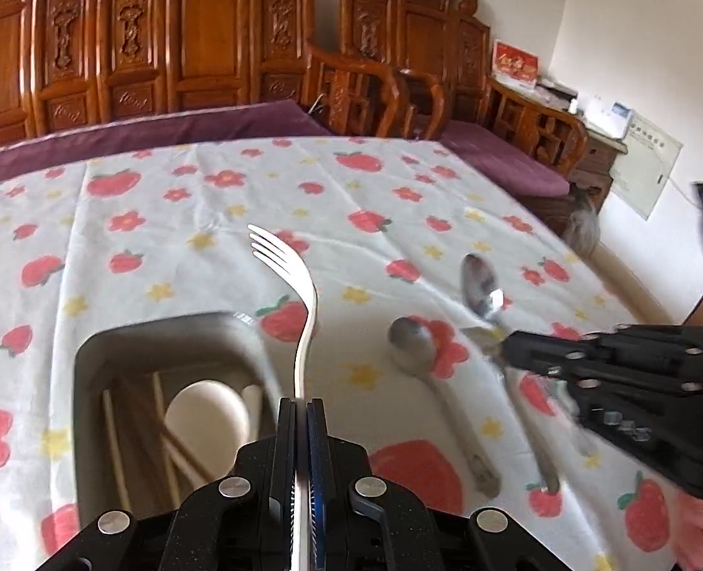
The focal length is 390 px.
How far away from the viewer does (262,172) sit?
0.525 m

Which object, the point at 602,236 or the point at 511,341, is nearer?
the point at 511,341

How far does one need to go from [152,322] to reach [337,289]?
0.181m

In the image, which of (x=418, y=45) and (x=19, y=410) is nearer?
(x=19, y=410)

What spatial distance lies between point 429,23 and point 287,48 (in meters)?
0.586

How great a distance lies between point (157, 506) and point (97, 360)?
102mm

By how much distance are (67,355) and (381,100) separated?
0.889 metres

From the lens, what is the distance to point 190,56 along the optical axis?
0.977 m

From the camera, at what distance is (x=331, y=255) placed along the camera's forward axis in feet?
1.327

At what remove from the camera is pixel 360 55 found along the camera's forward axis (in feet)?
3.857

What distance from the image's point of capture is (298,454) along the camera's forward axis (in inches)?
3.56

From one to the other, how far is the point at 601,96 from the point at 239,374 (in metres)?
1.980

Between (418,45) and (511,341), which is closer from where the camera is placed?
(511,341)

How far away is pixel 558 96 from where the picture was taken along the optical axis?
153.1cm

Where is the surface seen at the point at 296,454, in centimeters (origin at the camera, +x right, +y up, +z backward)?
(-1.3, -4.2, -8.9)

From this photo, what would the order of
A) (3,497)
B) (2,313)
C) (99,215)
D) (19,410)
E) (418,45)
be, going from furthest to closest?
(418,45), (99,215), (2,313), (19,410), (3,497)

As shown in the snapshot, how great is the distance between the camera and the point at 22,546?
13.0 cm

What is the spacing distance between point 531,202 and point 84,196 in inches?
45.20

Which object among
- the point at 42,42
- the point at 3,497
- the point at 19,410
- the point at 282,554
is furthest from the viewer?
the point at 42,42

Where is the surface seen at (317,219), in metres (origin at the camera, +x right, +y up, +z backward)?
(-0.040, 0.078, -0.454)

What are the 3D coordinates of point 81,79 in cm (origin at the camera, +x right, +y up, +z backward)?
(-77.9, 64.9, -83.9)

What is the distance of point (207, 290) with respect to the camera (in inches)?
13.03

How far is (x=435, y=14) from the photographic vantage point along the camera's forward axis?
123.3 cm
